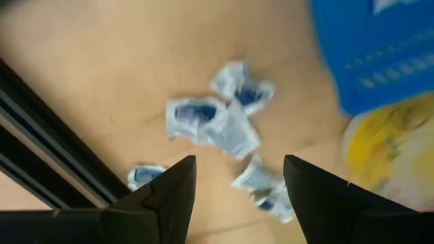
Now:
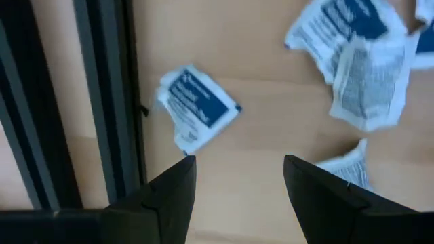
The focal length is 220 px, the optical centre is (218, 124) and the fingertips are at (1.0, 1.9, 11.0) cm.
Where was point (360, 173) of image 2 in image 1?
[258, 177]
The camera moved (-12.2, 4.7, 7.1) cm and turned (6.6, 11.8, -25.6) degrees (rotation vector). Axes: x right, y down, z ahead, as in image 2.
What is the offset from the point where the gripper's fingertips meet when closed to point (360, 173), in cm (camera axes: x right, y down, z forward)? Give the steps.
Same point in image 1: (258, 177)
Lens distortion: small
Without the rotation = (258, 177) rotated by (-6.6, -11.8, 25.6) degrees = (181, 206)
Shift in x = 181 - 360 = -179 px
Pixels from centre = 181 - 218 = -37 px
Depth = (focal length · move right - pixels from centre · move ahead) / shift = (220 · (-12.2) - (-37) · 7.1) / (-179) = (-2684 - (-262.7)) / (-179) = -2421.3 / (-179) = 13.5 cm
Right of the camera = (x - centre x) · depth / focal length = (360 - 218) · 13.5 / 220 = 8.7 cm
Down from the camera = (y - centre y) · depth / focal length = (173 - 124) · 13.5 / 220 = 3.0 cm
From the fingertips = (right, down, depth) - fingertips = (8.7, 3.0, 13.5) - (1.0, 1.9, 11.0) = (7.7, 1.1, 2.5) cm
Between the fingers? no
